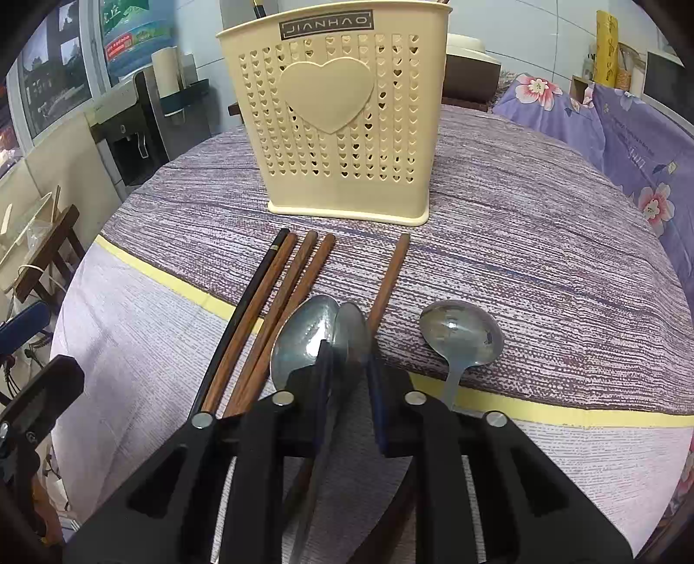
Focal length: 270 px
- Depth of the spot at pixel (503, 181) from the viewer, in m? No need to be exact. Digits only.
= 0.23
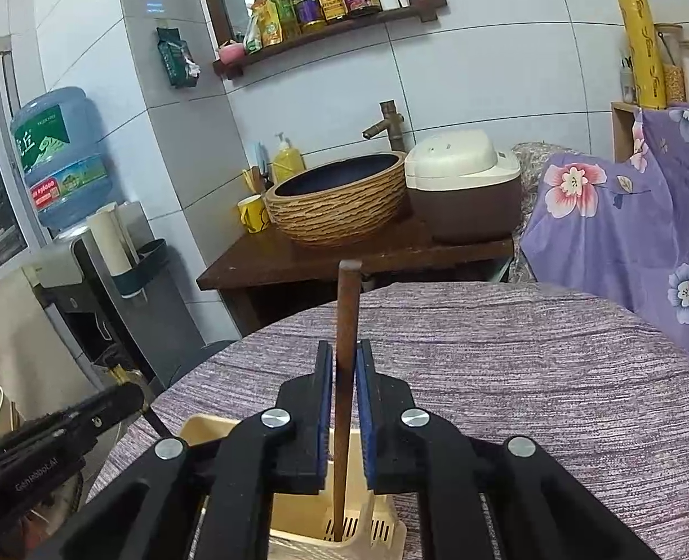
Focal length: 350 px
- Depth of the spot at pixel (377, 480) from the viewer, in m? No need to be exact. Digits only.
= 0.07
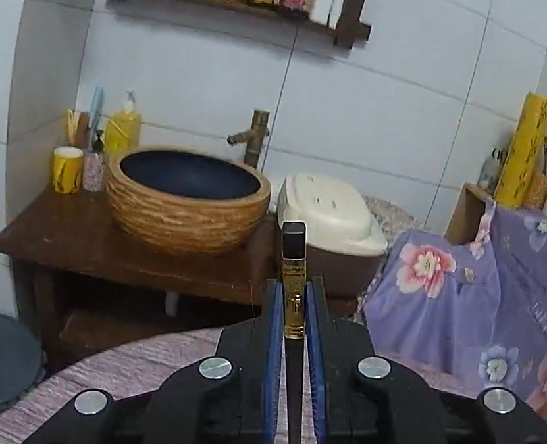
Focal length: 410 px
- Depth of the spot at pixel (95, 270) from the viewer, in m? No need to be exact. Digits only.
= 0.75
